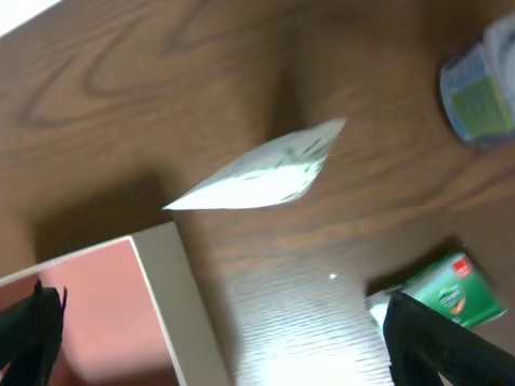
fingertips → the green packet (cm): 25.9
